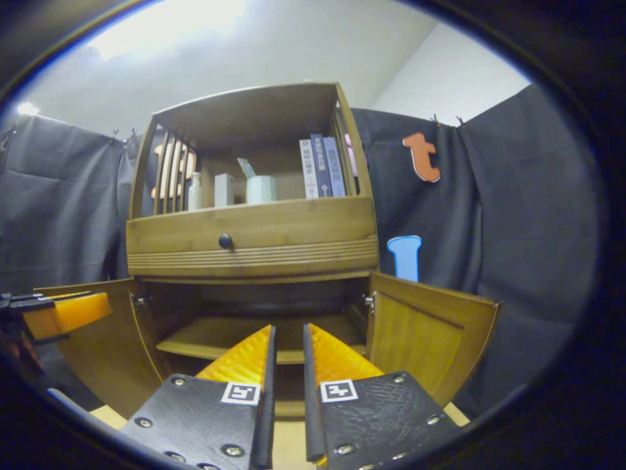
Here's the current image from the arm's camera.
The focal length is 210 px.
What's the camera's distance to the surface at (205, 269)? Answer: 36.2 cm
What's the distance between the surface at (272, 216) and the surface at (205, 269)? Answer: 17.8 cm
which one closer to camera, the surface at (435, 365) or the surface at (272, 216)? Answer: the surface at (435, 365)
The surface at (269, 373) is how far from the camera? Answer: 7.8 cm
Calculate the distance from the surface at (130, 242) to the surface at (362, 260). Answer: 51.6 cm
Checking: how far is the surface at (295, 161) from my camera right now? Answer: 80.1 cm
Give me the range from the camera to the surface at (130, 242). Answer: 35.1 cm
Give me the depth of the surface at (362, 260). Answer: 38.7 cm
